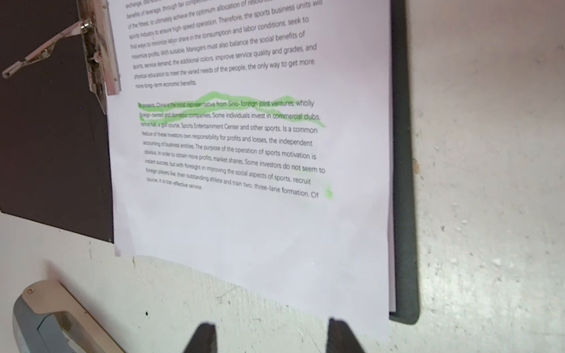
Please give distance of the point at column 91, row 340 from the point at column 10, row 91. Give it in meters.

0.254m.

How much distance separates the camera from the point at column 482, row 237 (meters)?

0.164m.

I want to know how far the point at column 249, row 272 is from the camera. Give it in meters.

0.241m.

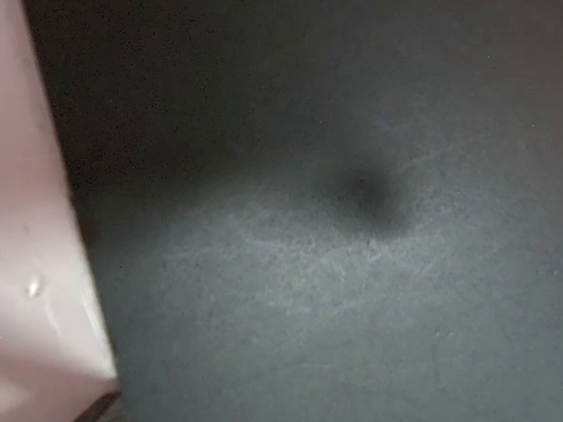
Please give distance of the point at column 52, row 247 from the point at column 9, row 90. Give it in meters.

0.025m.

How much distance separates the camera from the point at column 52, row 247 (meters)?

0.082m.

I want to know how far the point at column 539, row 380 is from the camera. Give it in meters.

0.159m.

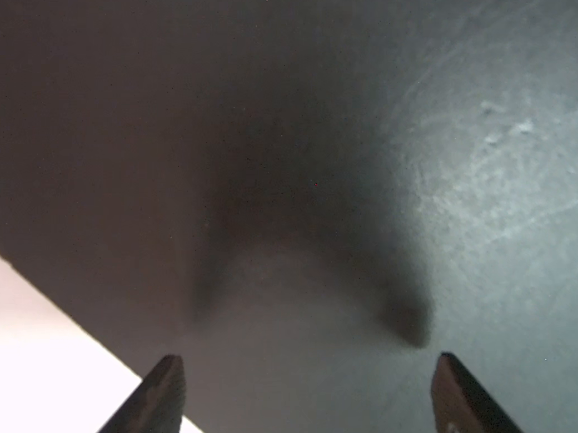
Please give distance of the point at column 564, row 374 from the point at column 316, row 336. Give it in meters.

0.070m.

How much distance separates the camera from the point at column 316, row 336 (meters)?

0.106m.

I want to know how far the point at column 265, row 358 is from the camera. Give it in meters.

0.111m.

